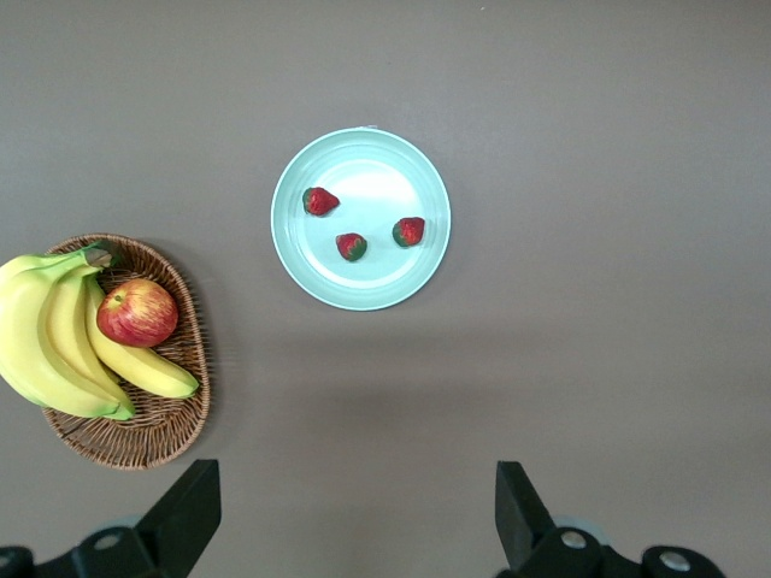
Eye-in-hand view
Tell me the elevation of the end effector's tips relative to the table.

~384 millimeters

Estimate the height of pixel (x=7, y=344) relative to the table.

~117 millimeters

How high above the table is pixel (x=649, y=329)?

~0 millimeters

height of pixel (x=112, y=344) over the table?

~51 millimeters

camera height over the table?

~539 millimeters

